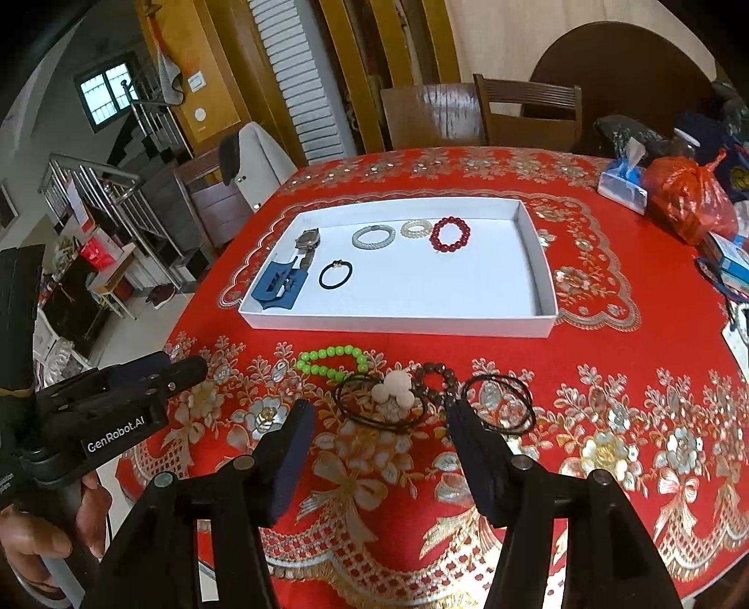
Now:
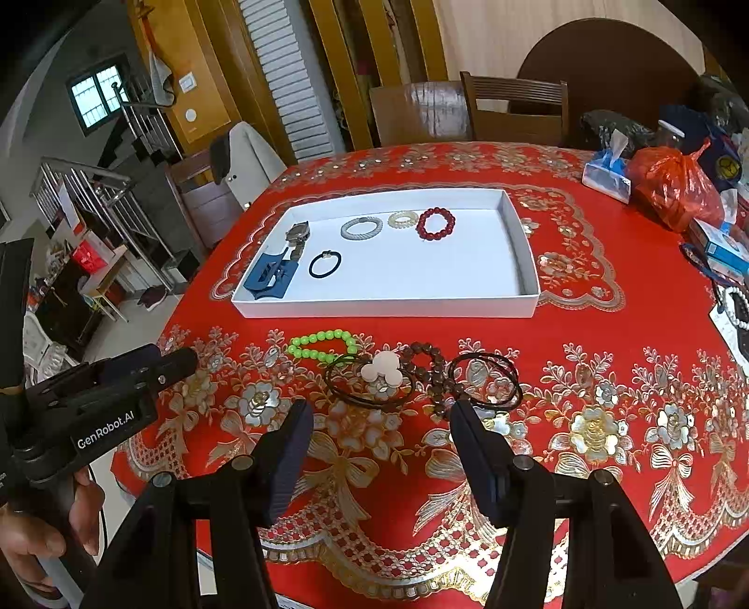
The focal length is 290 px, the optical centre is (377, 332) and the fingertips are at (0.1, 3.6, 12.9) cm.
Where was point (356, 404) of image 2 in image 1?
[366, 425]
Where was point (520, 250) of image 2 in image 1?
[537, 265]
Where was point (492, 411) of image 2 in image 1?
[504, 435]
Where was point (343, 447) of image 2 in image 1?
[351, 468]
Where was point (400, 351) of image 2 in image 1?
[412, 371]
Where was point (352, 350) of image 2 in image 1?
[362, 368]
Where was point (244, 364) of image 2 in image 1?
[251, 377]
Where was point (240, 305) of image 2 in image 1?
[247, 315]
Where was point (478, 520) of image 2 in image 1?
[485, 544]
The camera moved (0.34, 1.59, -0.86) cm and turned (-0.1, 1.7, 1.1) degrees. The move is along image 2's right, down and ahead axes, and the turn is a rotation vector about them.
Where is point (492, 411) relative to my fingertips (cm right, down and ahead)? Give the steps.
In image 1: (504, 435)
Lens distortion: too large to triangulate
Depth by eye ≈ 21.6 cm
Right of the camera ≈ 9.3 cm
Down from the camera ≈ 6.4 cm
From the fingertips = (right, down, depth) − fingertips = (9.3, 6.4, 21.6) − (0.1, 3.6, 12.9) = (9.2, 2.8, 8.7) cm
If I closed now, would that point be between the fingertips? no
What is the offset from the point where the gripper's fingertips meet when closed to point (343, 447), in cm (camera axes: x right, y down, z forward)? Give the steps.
In image 1: (351, 468)
Lens distortion: too large to triangulate
Depth by eye ≈ 22.4 cm
Right of the camera ≈ -2.8 cm
Down from the camera ≈ 9.5 cm
From the fingertips = (right, down, depth) − fingertips = (-2.8, 9.5, 22.4) − (0.1, 3.6, 12.9) = (-2.9, 5.9, 9.5) cm
If I closed now, would that point be between the fingertips? no
